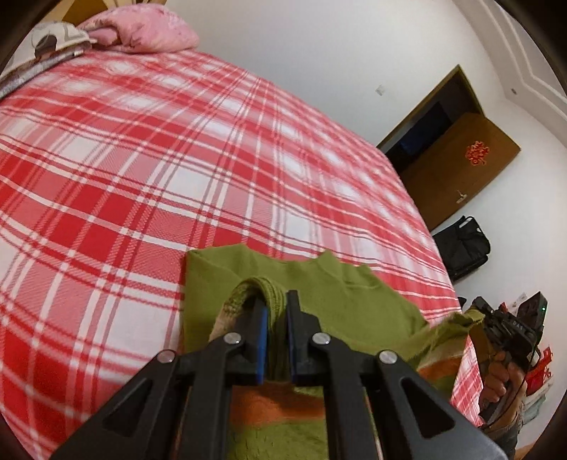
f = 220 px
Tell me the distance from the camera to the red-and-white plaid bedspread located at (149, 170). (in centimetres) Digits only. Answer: 20.5
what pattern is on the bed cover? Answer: red and white plaid
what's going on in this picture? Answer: a black gripper is reaching over a green garment laid out on a bed with a red and white plaid cover, and a hand is holding a black device off to the right.
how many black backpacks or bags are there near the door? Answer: there's one black bag.
